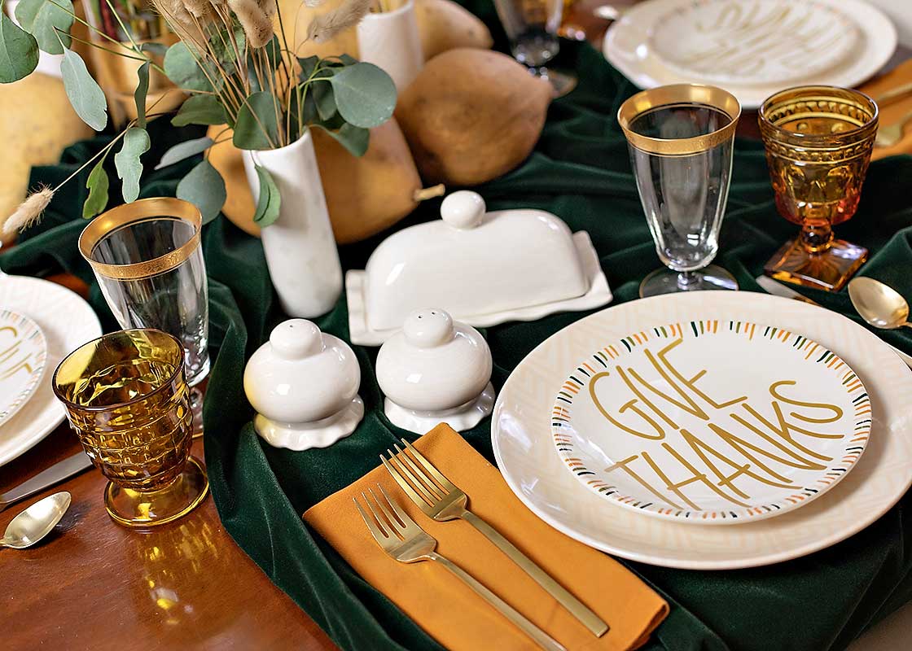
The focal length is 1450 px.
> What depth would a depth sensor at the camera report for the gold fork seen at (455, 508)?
about 883 millimetres
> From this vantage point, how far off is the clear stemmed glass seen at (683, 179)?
about 1006 millimetres
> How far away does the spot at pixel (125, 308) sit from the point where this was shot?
about 975 millimetres
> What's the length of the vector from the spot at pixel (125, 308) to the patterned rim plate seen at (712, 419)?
about 394 millimetres
